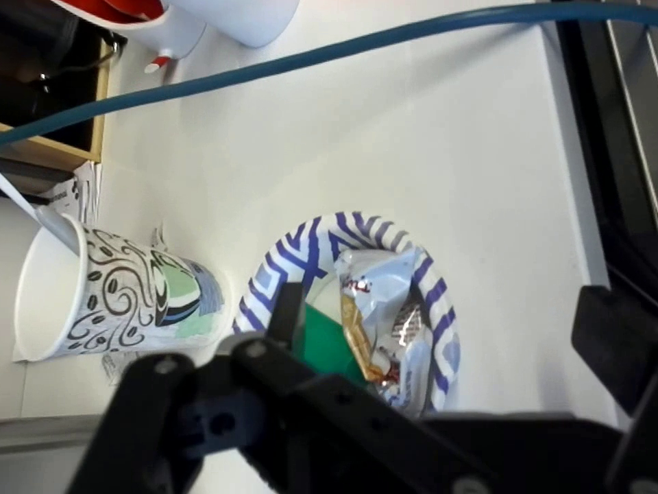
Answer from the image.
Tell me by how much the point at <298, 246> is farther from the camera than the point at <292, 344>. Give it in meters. 0.164 meters
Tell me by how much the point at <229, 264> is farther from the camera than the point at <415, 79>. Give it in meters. 0.083 meters
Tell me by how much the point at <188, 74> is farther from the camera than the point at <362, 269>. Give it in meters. 0.240 meters
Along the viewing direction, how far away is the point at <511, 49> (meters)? 0.265 meters
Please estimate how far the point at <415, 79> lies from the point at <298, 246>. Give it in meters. 0.124 meters
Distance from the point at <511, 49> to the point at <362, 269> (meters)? 0.143 meters
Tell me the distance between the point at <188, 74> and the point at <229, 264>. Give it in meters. 0.209 meters
